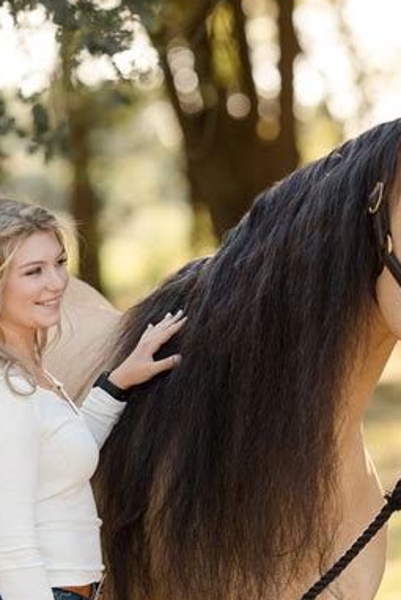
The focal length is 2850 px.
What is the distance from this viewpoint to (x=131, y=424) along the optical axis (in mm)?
5907

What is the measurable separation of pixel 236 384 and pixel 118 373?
0.34m

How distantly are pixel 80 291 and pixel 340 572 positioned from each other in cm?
224

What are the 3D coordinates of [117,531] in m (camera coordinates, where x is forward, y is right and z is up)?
(5.82, -0.17, -0.47)

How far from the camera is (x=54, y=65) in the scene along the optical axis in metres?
9.57

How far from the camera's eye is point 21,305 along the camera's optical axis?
4.98m

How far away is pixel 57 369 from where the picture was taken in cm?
681

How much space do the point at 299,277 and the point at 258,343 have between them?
0.56ft

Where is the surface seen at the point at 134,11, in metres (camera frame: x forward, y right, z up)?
(7.83, -0.18, 0.79)

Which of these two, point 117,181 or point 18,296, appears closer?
point 18,296

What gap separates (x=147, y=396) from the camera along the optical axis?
5.89 meters

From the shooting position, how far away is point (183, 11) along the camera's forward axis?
19.3m

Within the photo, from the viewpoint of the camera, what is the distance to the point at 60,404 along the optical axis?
16.1ft

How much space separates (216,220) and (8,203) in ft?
68.1

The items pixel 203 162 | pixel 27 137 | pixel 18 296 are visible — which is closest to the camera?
pixel 18 296

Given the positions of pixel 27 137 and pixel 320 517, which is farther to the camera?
pixel 27 137

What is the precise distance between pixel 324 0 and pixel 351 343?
939 inches

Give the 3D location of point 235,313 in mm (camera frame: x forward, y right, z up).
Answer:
(5645, 69, -27)

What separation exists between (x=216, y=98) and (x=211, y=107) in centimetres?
152

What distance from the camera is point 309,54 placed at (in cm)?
3038

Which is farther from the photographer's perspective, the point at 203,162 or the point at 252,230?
the point at 203,162

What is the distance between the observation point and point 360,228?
5338mm

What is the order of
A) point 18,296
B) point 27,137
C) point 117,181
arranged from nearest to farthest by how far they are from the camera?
point 18,296
point 27,137
point 117,181
